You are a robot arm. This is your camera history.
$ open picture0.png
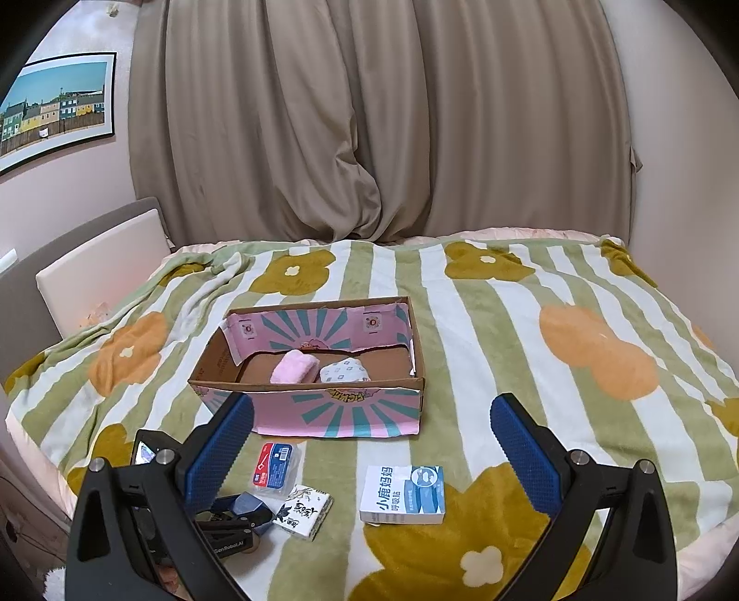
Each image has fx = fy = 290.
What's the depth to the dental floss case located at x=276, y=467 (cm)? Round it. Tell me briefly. Close to 31 centimeters.
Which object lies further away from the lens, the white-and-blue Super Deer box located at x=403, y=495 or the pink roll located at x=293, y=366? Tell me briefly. That would be the pink roll.
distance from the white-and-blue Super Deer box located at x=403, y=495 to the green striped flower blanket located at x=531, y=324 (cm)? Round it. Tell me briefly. Somewhere around 36 centimeters.
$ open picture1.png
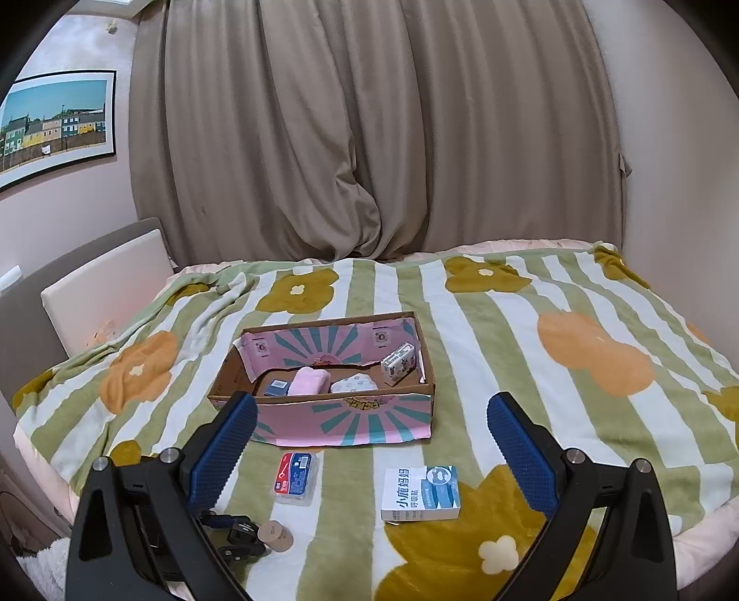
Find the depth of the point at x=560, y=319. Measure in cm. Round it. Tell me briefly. 46 centimeters.
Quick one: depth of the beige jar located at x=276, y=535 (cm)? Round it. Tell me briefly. 24 centimeters, roughly.
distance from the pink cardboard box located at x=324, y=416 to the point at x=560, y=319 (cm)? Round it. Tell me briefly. My estimate is 46 centimeters.
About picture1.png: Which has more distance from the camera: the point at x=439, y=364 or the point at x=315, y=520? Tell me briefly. The point at x=439, y=364 is further.
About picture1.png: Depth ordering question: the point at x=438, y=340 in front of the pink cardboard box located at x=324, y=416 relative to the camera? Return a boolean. False
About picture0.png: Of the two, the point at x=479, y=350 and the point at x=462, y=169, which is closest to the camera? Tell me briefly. The point at x=479, y=350 is nearer.
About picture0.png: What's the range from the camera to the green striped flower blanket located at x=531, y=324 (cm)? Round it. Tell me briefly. Looks like 44 centimeters.
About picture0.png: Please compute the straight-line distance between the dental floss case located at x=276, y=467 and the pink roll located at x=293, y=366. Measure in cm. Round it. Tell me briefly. roughly 16 centimeters
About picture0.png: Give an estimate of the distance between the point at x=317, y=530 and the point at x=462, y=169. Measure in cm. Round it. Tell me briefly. About 109 centimeters apart.
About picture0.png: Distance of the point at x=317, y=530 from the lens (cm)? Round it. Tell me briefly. The depth is 24 centimeters.
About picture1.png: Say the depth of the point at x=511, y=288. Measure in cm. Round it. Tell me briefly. Maybe 66 centimeters.
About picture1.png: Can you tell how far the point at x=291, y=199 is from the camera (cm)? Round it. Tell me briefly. Estimated at 99 centimeters.
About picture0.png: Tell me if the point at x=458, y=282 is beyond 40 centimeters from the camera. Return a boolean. True
